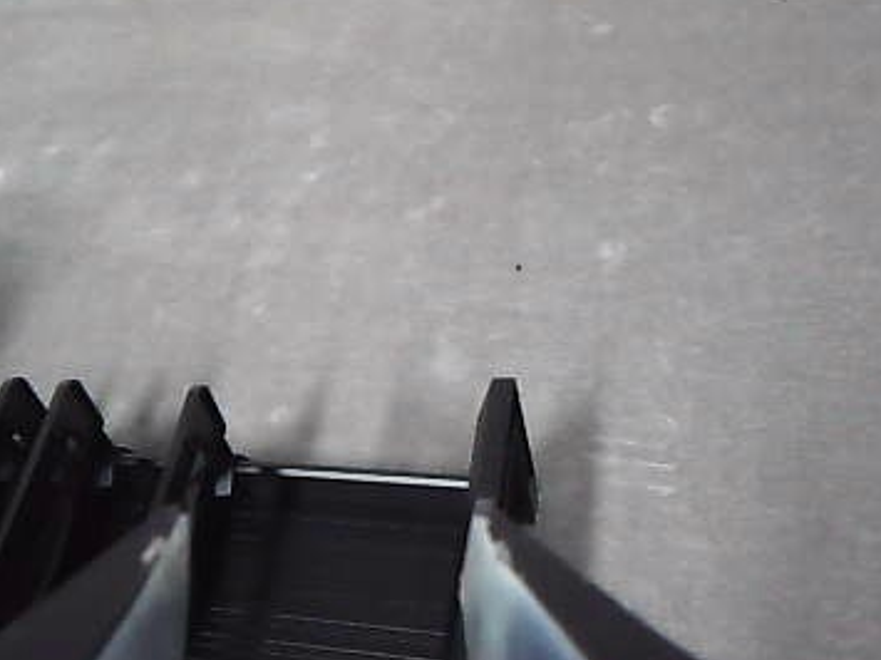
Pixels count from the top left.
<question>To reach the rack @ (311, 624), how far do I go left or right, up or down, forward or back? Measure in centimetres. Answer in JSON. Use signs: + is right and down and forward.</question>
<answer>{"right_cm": -0.7, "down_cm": 17.5, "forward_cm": 23.0}</answer>
